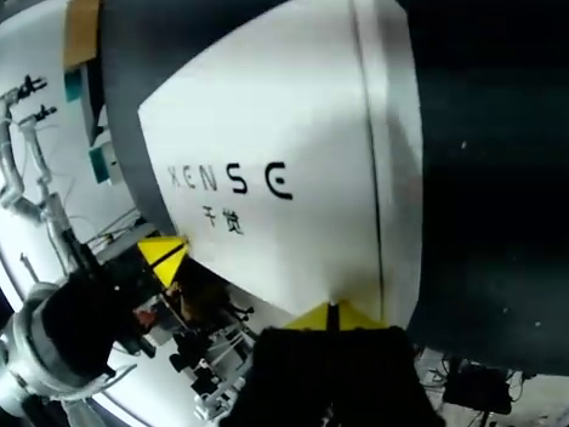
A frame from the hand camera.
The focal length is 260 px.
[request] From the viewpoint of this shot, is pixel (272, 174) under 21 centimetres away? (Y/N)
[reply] Y
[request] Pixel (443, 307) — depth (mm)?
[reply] 114
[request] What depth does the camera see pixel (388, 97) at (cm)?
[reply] 6.0
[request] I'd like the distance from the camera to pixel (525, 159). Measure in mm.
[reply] 59
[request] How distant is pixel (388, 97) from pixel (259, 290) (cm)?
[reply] 12.7
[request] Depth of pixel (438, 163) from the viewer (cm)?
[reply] 8.6
